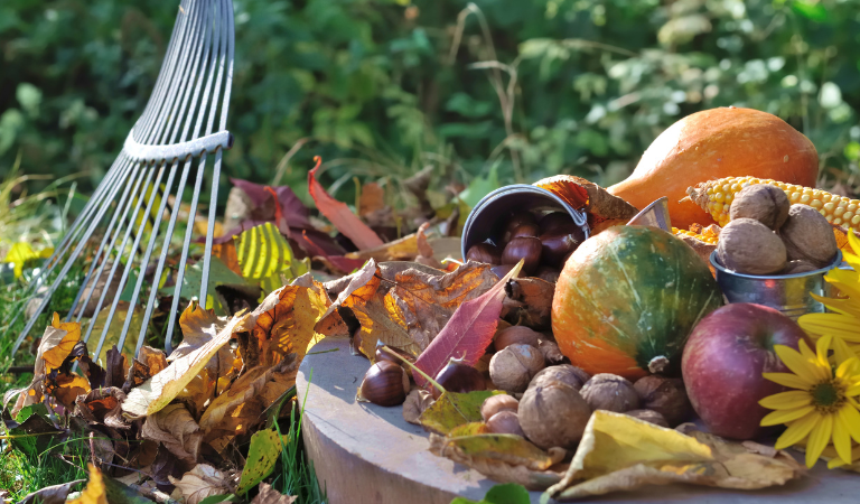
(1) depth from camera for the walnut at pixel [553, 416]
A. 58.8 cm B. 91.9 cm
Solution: A
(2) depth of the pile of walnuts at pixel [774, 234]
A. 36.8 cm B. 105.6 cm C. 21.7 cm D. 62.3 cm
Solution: D
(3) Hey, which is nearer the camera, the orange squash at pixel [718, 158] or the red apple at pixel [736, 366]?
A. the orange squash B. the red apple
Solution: B
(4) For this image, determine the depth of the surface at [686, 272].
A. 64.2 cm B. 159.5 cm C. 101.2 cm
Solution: A
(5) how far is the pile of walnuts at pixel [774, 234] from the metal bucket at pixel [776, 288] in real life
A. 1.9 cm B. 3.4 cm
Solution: B
